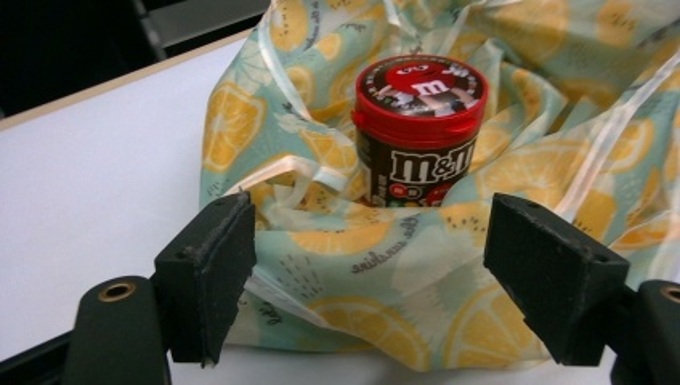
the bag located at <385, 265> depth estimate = 11.8 centimeters.
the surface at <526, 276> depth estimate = 8.0 centimeters.
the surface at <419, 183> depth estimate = 17.2 centimeters.
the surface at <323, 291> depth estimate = 12.2 centimeters.
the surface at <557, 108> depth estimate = 21.0 centimeters.
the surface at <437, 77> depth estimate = 16.7 centimeters.
